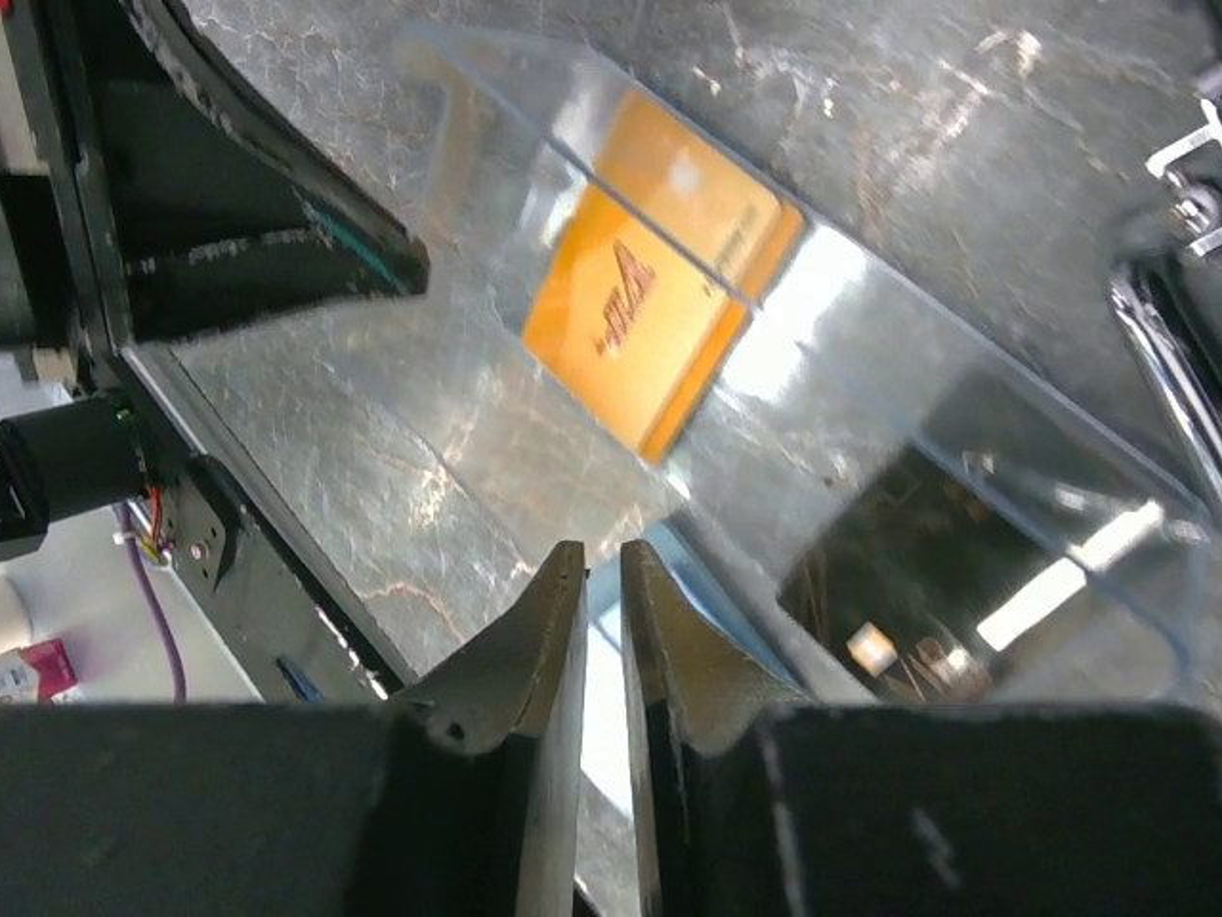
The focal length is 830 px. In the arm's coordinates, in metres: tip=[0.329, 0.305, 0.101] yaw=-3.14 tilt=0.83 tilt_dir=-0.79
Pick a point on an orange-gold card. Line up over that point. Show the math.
Orange-gold card: at (634, 325)
Going straight down, the gripper lands at: (817, 436)
Offset right in the image ≈ -0.059 m
Offset up in the image ≈ 0.024 m
Image right, in the arm's axes = (cos(yaw), sin(yaw)) = (cos(-3.14), sin(-3.14)) = (-1.000, -0.002)
Image up, in the arm's axes = (-sin(yaw), cos(yaw)) = (0.002, -1.000)
Move = offset right × image right + offset up × image up = -0.059 × (-1.000, -0.002) + 0.024 × (0.002, -1.000) = (0.059, -0.024) m
Target = tip + move = (0.329, 0.305) + (0.059, -0.024) = (0.388, 0.281) m
Length of the move = √(0.059² + (-0.024)²) = 0.064 m
Lined up to begin with (within 0.02 m)? 0.064 ≥ 0.02, so no
